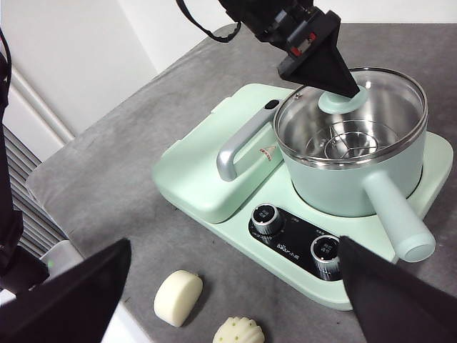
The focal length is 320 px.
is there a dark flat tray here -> nope
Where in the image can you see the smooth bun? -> [177, 297]
